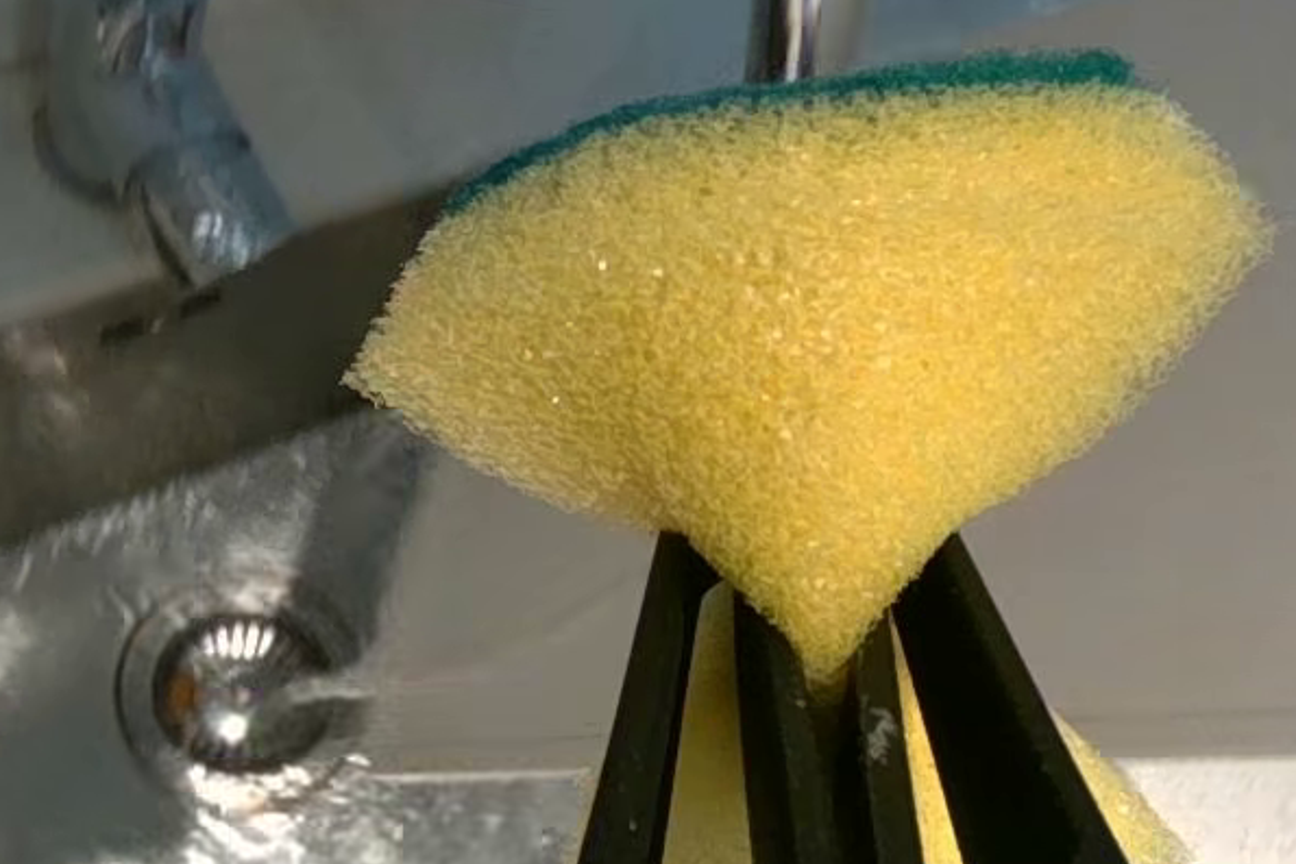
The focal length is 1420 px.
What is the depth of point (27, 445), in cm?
55.2
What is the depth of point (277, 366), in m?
0.603
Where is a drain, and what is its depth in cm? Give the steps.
Pixel: (231, 706)
Edges: (227, 773), (240, 613)
Size in pixels = √((240 - 227)² + (773 - 613)²) = 161 px
Physical size ≈ 7.3 cm
Distance from the camera = focal length × physical size / size in pixels = 1420 × 7.3 / 161 = 64.4 cm
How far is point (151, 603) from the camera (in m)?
0.644
